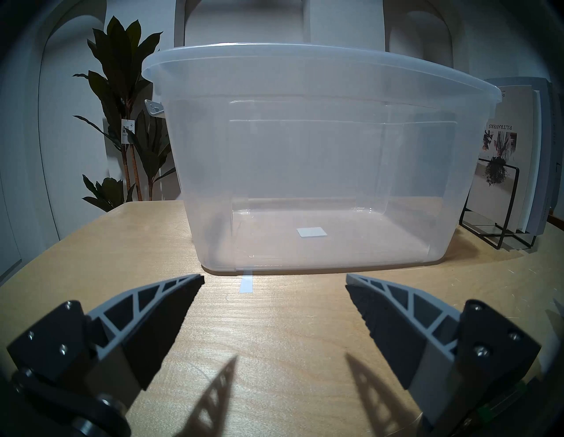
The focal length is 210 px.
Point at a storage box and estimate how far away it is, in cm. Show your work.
Location: (318, 157)
Opposite edges: (320, 46), (325, 267)
Size in the image = √((325 − 320)² + (267 − 46)²) = 221 px
Actual size ≈ 22.4 cm
Distance from the camera = focal length × actual size ÷ size in the image = 210 × 22.4 ÷ 221 = 21.3 cm
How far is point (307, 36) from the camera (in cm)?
117.2
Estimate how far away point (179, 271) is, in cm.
25.9
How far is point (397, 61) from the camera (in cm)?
15.8
